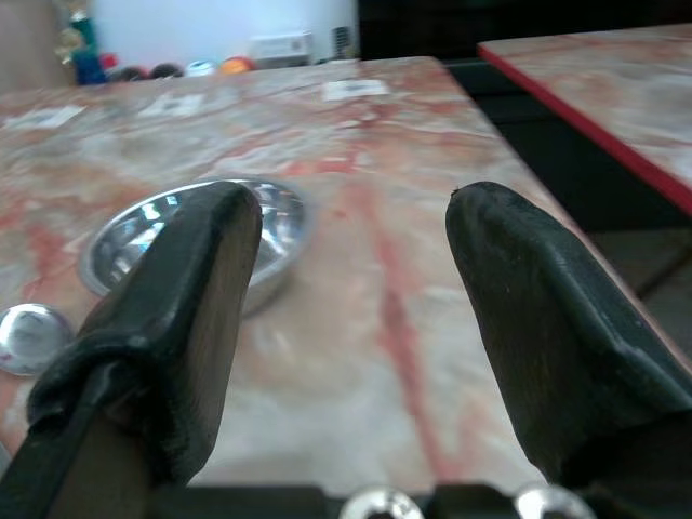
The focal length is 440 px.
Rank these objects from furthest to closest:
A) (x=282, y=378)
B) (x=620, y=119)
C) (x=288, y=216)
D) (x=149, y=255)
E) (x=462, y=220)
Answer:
1. (x=620, y=119)
2. (x=288, y=216)
3. (x=282, y=378)
4. (x=462, y=220)
5. (x=149, y=255)

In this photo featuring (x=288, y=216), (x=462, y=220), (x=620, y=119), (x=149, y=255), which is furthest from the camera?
(x=620, y=119)

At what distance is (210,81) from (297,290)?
0.656m

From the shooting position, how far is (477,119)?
1.694 ft

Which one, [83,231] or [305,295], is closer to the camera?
[305,295]

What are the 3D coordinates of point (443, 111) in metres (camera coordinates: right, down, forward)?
(0.122, -0.178, 0.547)

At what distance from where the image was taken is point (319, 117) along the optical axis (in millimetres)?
561

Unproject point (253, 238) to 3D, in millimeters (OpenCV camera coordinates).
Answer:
(-20, -3, 95)

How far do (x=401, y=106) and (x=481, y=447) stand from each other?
1.562 feet

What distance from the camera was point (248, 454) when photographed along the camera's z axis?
19.2cm

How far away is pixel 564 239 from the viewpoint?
0.066 metres

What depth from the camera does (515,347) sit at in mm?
70

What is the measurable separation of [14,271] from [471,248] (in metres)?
0.353

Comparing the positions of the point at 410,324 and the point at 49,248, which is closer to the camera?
the point at 410,324

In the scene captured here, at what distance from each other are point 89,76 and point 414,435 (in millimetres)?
1164

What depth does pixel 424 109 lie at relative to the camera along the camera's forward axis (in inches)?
21.88

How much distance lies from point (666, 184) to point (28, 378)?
0.498 meters

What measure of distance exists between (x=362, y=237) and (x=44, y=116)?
2.109 feet

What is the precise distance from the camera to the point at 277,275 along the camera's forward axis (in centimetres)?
26.0

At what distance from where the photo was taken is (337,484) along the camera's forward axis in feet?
0.591

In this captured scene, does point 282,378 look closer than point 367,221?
Yes

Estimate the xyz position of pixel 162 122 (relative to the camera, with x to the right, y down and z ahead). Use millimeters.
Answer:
(-251, -180, 598)

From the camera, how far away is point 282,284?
281 mm
